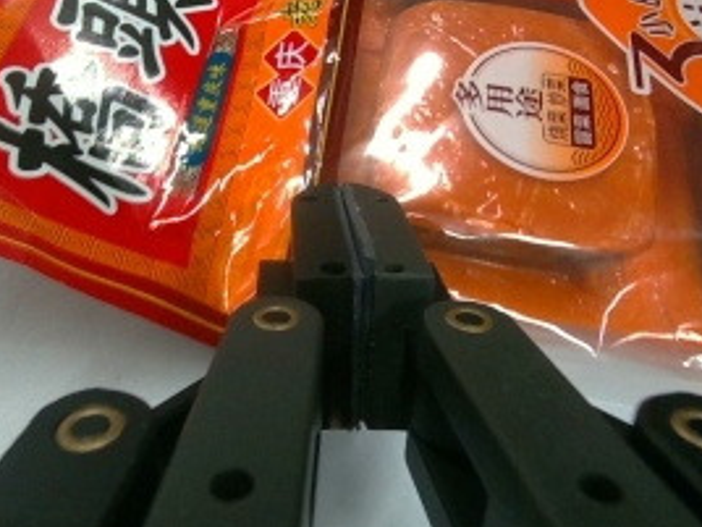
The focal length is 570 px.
Find out if the packet at [535, 129] is farther than 200 mm from the camera -> No.
is pixel [669, 43] more distant from the lens than pixel [113, 336] -> Yes.
What's the depth of pixel [632, 352] in this frame (millimeters)? -> It's roughly 117 mm from the lens.
What's the camera's distance to pixel [294, 48] (millimeters)? -> The depth is 124 mm.
Measure the straight-line distance from the packet at [535, 129] to pixel [669, 43]. [millimeters] -> It's about 43 mm.
What distance is there between pixel [470, 313] and pixel [632, 352] (millimeters)? -> That's roughly 57 mm.
Given pixel [470, 313] and pixel [137, 124], return the one farther from the camera. -> Pixel [137, 124] is the more distant one.
